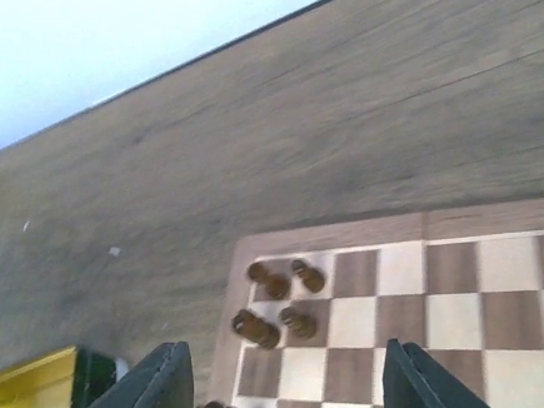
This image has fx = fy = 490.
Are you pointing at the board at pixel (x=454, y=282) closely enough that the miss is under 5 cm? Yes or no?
No.

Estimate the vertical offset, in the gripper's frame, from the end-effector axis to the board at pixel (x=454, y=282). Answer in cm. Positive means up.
-8.7

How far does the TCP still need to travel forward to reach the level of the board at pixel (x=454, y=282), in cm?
15.7

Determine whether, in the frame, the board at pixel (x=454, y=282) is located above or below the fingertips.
Above.

